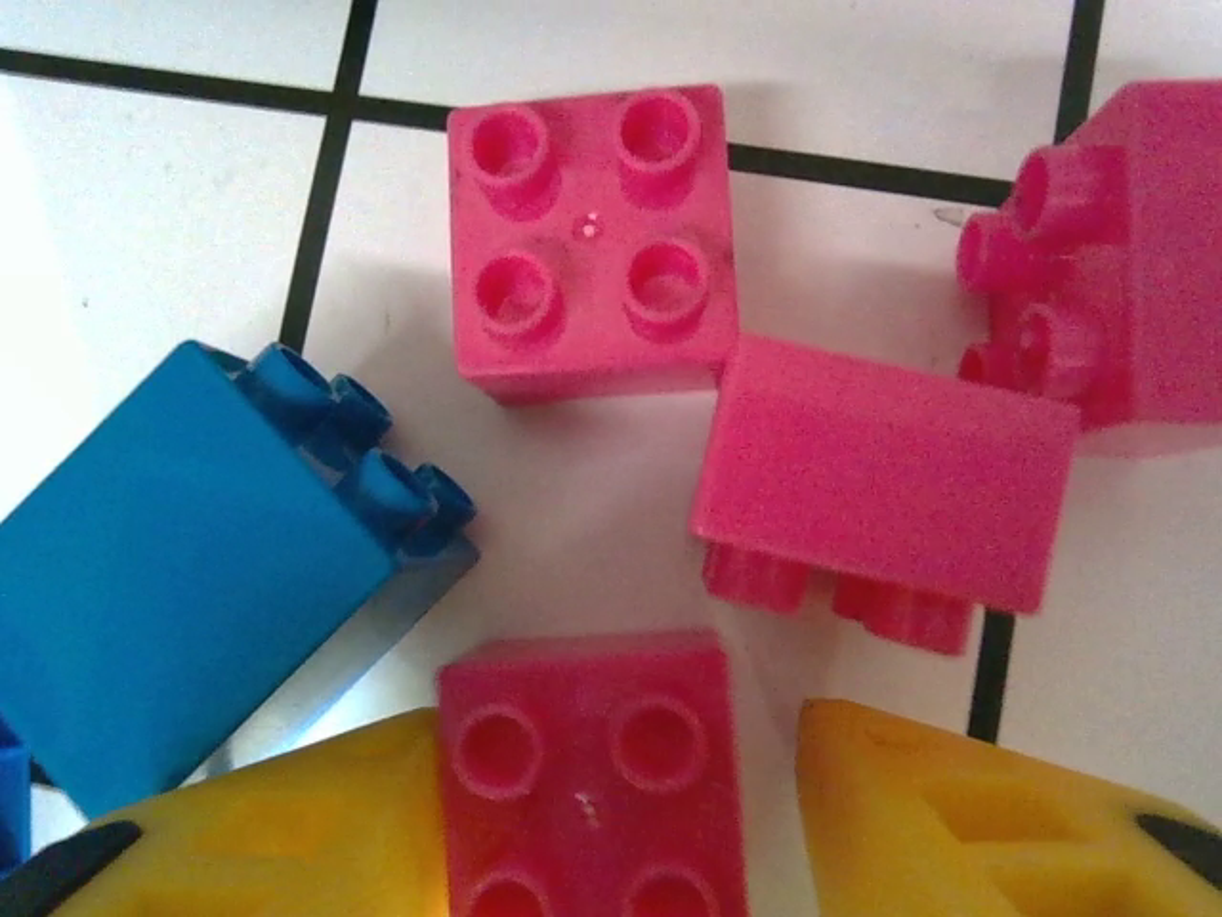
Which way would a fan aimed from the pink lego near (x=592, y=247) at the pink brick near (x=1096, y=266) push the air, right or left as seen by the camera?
Right
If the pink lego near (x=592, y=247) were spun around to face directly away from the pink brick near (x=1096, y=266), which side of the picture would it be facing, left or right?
Left
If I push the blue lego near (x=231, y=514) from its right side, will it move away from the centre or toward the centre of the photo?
Away from the centre
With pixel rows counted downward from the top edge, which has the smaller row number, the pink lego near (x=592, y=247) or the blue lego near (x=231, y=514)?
The pink lego
